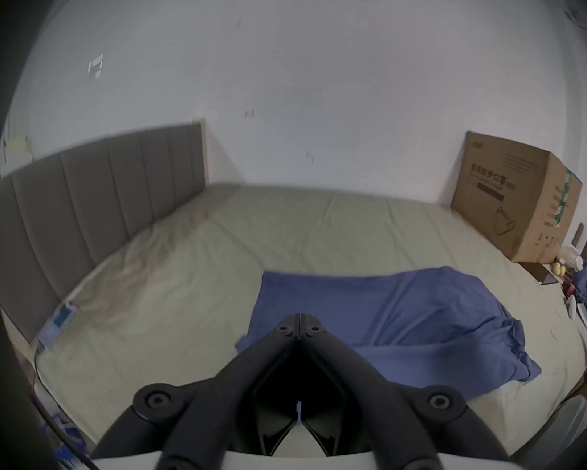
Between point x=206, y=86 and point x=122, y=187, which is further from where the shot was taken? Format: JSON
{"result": "point x=206, y=86"}
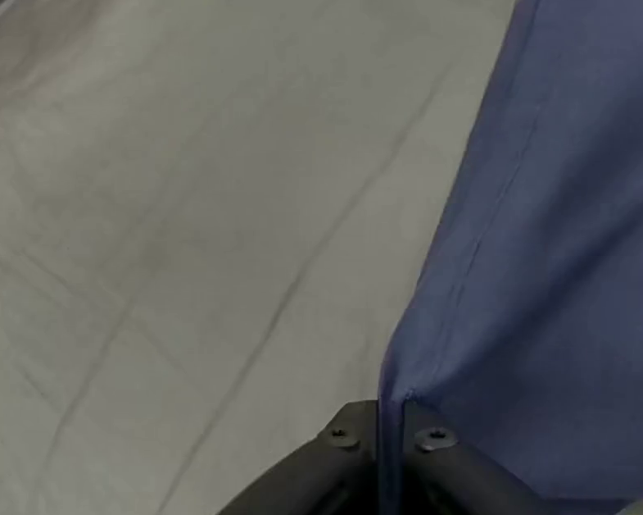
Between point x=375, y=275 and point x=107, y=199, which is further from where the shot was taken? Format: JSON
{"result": "point x=107, y=199"}
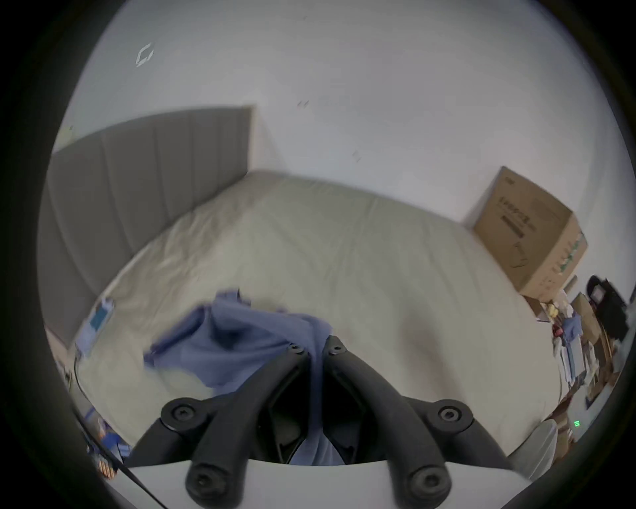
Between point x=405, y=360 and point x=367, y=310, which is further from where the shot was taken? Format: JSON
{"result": "point x=367, y=310"}
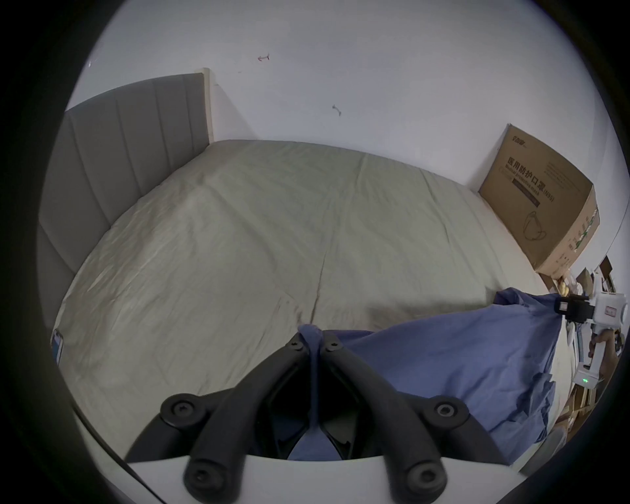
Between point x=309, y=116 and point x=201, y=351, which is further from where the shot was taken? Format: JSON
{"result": "point x=309, y=116"}
